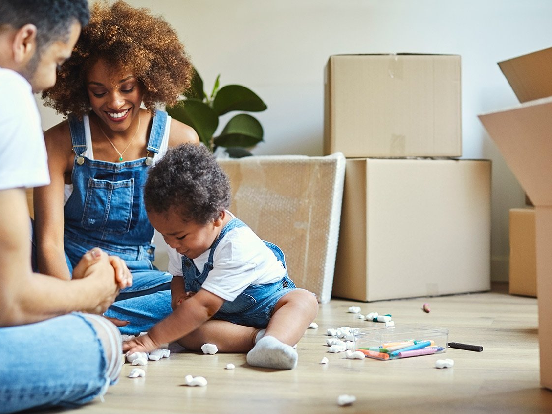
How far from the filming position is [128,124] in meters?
1.53

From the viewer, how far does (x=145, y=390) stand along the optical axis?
106cm

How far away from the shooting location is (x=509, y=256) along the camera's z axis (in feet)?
7.49

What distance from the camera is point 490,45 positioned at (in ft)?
8.14

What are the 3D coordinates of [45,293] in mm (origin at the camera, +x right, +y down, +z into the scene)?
(-291, 109, 820)

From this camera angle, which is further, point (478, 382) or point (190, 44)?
point (190, 44)

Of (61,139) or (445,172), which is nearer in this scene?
(61,139)

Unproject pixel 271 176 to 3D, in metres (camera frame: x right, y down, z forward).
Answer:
(-0.02, -0.10, 2.14)

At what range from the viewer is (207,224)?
4.28 feet

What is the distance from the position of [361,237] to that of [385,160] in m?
0.26

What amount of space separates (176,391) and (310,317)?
0.39m

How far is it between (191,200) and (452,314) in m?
0.89

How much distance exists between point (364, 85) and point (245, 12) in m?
0.75

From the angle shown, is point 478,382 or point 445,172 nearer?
point 478,382

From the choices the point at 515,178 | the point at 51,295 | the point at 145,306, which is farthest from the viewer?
the point at 515,178

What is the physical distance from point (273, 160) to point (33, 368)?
1.38 m

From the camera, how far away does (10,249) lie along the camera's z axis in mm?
750

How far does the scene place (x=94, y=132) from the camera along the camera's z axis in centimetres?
157

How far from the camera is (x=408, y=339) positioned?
145 cm

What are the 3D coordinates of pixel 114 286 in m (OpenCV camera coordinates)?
(-0.24, 0.12, 0.97)

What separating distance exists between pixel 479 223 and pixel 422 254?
0.82 ft

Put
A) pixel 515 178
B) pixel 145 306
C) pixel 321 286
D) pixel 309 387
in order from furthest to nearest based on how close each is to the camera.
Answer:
pixel 515 178 > pixel 321 286 > pixel 145 306 > pixel 309 387

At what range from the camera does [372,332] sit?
4.74 feet
